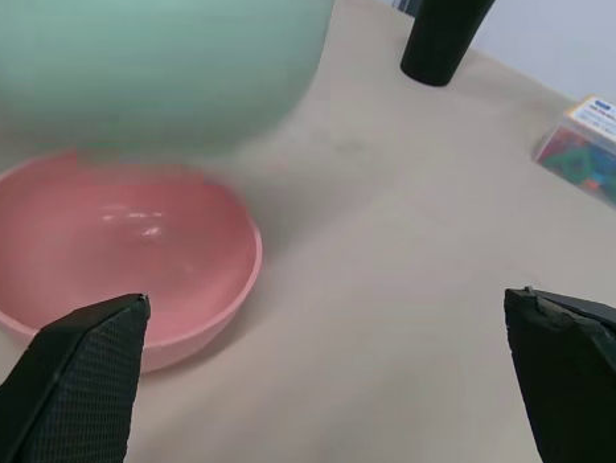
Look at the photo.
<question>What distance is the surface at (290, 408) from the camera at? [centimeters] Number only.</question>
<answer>25.3</answer>
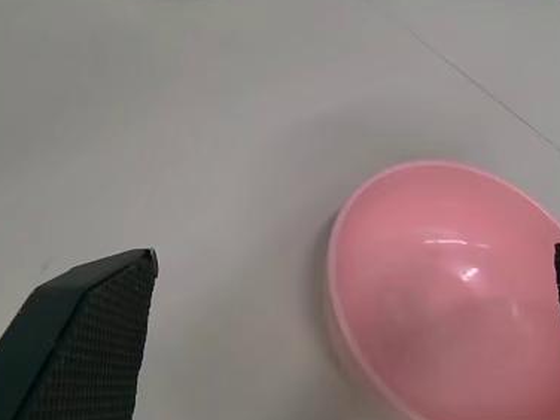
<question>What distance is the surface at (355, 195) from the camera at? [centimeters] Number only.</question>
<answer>26.9</answer>
